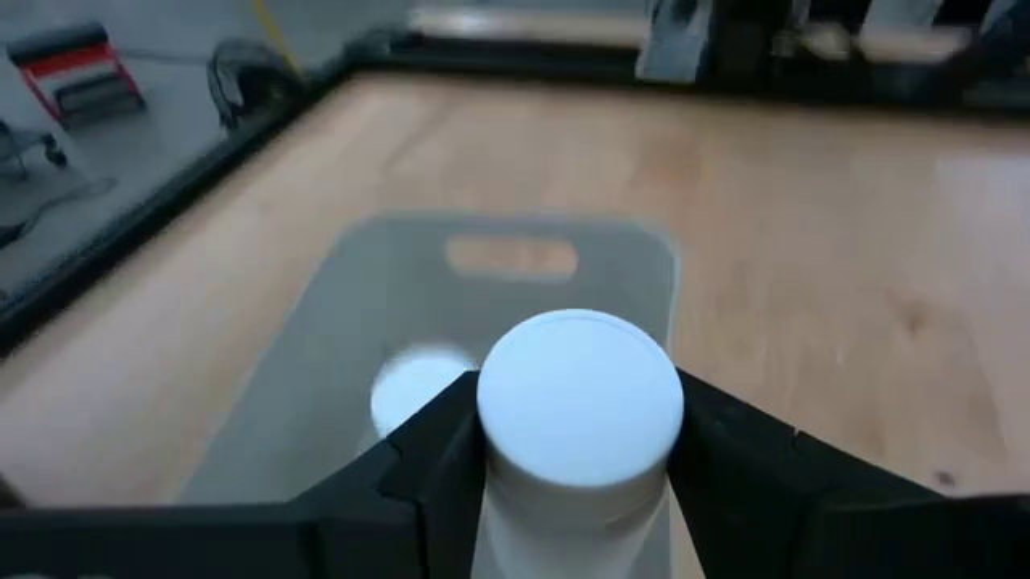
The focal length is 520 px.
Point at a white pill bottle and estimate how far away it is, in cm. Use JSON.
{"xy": [581, 393], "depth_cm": 8.7}
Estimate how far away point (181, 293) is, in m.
0.31
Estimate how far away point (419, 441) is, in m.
0.07
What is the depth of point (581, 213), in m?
0.33
